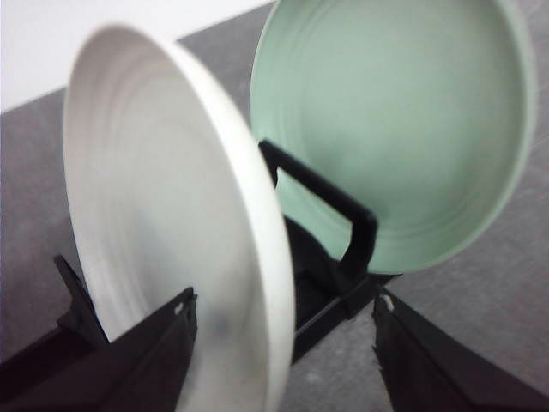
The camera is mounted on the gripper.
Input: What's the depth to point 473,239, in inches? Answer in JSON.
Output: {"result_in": 8.0}
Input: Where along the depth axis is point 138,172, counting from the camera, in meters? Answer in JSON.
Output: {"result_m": 0.221}
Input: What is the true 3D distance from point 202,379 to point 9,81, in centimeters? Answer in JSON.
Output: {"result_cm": 47.3}
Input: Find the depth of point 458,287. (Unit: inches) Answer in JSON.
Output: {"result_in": 10.8}
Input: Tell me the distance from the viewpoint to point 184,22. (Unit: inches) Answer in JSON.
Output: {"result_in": 22.9}
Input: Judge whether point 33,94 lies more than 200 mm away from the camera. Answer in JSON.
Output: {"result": true}
